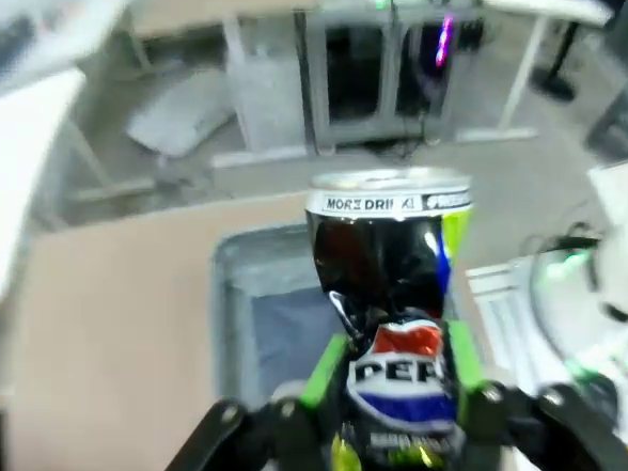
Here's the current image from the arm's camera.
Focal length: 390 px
Between the dented blue can at (393,283) and the basket at (226,305), the more distant from the lens is the basket.
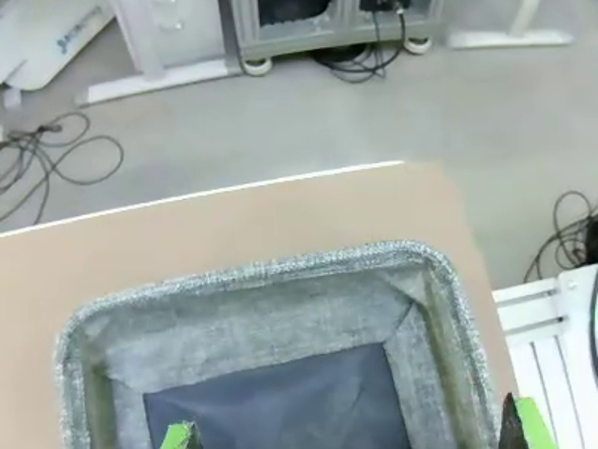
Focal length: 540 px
Between the spot at pixel (520,77) and the Can basket at (264,288), the more distant from the lens is the spot at pixel (520,77).
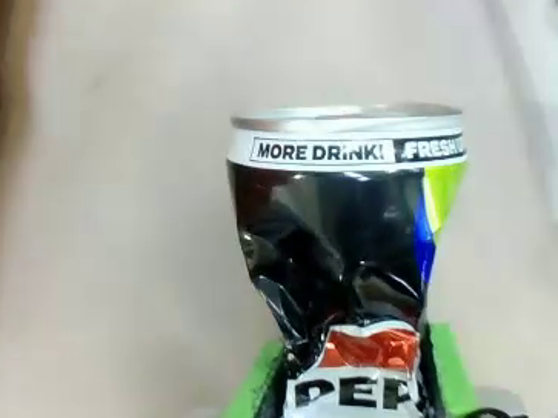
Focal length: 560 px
Between the blue can at (354,286) and the tabletop at (163,25), the more distant from the lens is the tabletop.
